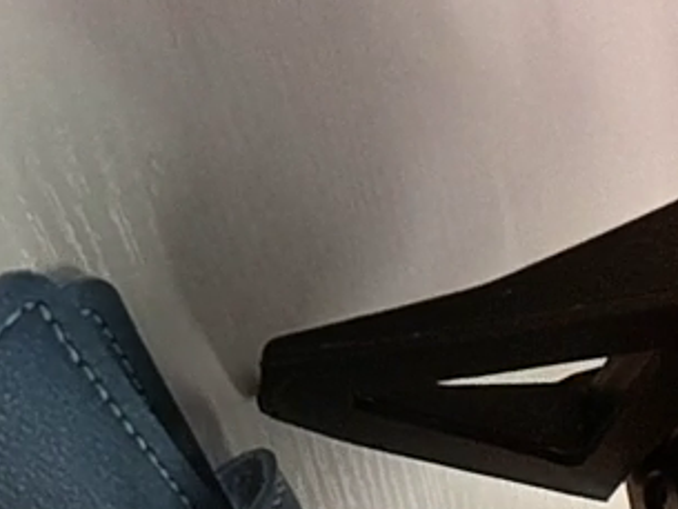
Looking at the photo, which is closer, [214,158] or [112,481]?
[112,481]

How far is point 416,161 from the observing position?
0.483 ft

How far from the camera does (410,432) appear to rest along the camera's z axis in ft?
0.40

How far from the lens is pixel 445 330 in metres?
0.10

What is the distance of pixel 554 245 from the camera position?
202 mm

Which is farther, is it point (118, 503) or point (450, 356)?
point (450, 356)

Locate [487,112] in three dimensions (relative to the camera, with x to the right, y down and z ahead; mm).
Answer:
(34, -32, 168)

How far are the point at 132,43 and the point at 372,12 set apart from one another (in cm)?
5.4

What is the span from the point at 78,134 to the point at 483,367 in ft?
0.21

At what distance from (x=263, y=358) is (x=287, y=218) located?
2.3 centimetres

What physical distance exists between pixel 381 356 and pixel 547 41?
0.12 m

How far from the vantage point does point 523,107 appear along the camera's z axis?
18.2cm

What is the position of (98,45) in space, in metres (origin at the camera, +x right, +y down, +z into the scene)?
(-0.030, -0.027, 0.091)

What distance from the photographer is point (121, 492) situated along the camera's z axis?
0.263 ft

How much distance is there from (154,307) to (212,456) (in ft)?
0.09

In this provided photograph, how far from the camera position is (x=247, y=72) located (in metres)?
0.11

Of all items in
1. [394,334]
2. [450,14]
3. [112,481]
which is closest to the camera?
[112,481]

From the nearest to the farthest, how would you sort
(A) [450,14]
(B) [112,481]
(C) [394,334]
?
(B) [112,481]
(C) [394,334]
(A) [450,14]

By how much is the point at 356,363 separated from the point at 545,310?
2.8cm

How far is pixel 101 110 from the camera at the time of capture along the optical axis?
9.2cm

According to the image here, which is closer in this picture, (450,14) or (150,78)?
(150,78)

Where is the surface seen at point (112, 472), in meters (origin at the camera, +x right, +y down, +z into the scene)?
(-0.025, 0.024, 0.079)

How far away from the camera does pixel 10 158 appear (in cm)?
8.3
